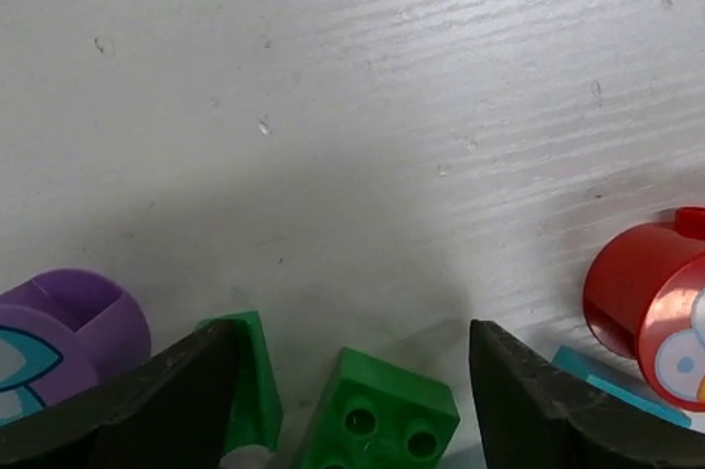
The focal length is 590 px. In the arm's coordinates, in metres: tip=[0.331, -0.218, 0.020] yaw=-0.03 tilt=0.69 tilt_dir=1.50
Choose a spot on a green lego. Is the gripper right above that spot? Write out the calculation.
Green lego: at (383, 426)
Where the gripper would land: (348, 326)
Error right in the image ≈ 0.008 m
Error up in the image ≈ -0.021 m
Image right, in the arm's axes = (cos(yaw), sin(yaw)) = (cos(-0.03), sin(-0.03)) = (1.000, -0.030)
Image up, in the arm's axes = (-sin(yaw), cos(yaw)) = (0.030, 1.000)
Move = error right · image right + error up · image up = 0.008 · (1.000, -0.030) + (-0.021) · (0.030, 1.000) = (0.007, -0.021) m
Target = tip + move = (0.331, -0.218) + (0.007, -0.021) = (0.338, -0.239) m
Distance to move = √(0.007² + (-0.021)²) = 0.022 m
Lined up (within 0.02 m)? 0.022 ≥ 0.02, so no
